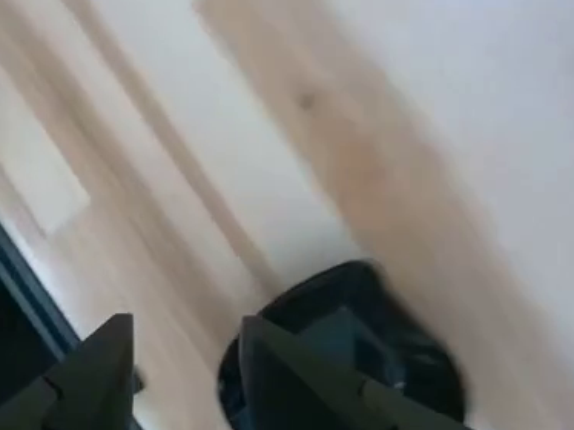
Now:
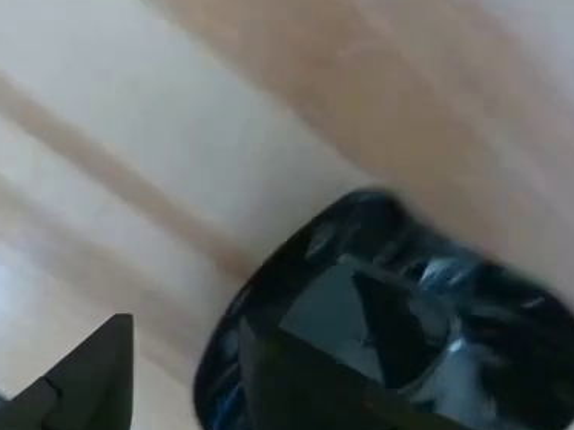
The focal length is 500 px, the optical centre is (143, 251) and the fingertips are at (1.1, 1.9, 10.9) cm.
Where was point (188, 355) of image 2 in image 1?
[220, 345]
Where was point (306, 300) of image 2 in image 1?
[309, 334]
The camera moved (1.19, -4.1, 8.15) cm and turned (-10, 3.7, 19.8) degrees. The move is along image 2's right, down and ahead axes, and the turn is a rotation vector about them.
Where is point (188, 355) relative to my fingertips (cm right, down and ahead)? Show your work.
In image 1: (220, 345)
Lens distortion: small
Corrected for the turn = (220, 345) rotated by (10, -3.7, -19.8) degrees = (199, 233)
Disparity in y = 233 - 355 = -122 px
Pixels from centre = 233 - 251 = -18 px
Depth = (focal length * move down - pixels from centre * move ahead) / disparity = (500 * (-4.1) - (-18) * 8.15) / (-122) = (-2050 - (-146.7)) / (-122) = -1903.3 / (-122) = 15.6 cm
Right of the camera = (x - centre x) * depth / focal length = (188 - 143) * 15.6 / 500 = 1.4 cm
Down from the camera = (y - centre y) * depth / focal length = (355 - 251) * 15.6 / 500 = 3.2 cm
From the fingertips = (right, down, depth) - fingertips = (1.4, 3.2, 15.6) - (1.1, 1.9, 10.9) = (0.3, 1.3, 4.7) cm
Between the fingers? no
